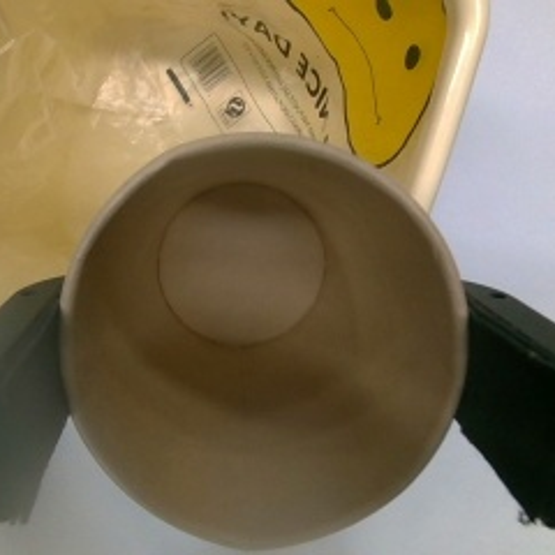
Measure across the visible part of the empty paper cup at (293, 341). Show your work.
True size ≈ 6.6 cm
Opposite edges: (63, 341), (463, 341)
Apparent size = 463 − 63 = 400 px
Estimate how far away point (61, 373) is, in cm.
8.5
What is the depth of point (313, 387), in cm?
12.7
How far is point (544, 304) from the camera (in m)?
0.31
